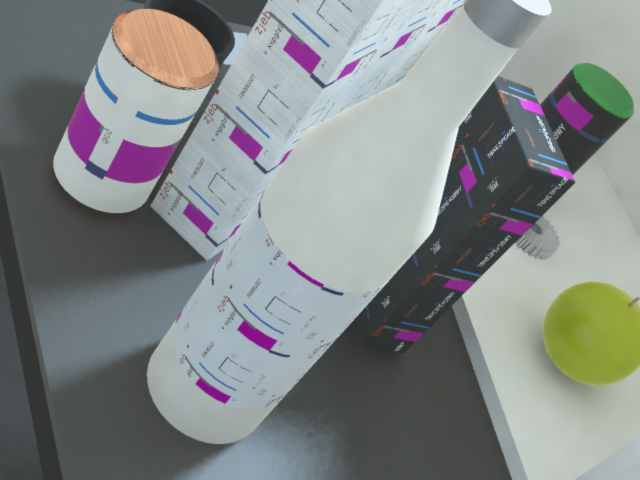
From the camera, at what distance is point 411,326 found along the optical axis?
2.038ft

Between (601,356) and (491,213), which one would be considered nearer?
(491,213)

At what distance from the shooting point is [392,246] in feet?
1.329

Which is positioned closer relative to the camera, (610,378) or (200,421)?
(200,421)

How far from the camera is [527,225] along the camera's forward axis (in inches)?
21.86

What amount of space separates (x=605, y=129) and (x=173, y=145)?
0.404m

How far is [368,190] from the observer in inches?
15.41

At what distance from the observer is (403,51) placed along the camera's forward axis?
604 mm

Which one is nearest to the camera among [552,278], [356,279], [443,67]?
[443,67]

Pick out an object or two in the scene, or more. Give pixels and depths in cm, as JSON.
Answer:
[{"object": "box", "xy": [473, 213], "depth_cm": 55.0}, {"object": "can", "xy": [134, 110], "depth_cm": 52.5}]

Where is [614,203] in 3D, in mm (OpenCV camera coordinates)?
(302, -37, 931)

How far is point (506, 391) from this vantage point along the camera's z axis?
655 mm

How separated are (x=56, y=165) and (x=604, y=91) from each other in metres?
0.465

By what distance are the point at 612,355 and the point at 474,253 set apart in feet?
0.530

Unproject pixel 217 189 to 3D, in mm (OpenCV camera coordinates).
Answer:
(-65, -32, 577)

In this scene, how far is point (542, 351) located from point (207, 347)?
0.332 m

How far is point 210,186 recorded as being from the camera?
57.9 cm

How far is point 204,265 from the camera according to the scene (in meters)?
0.604
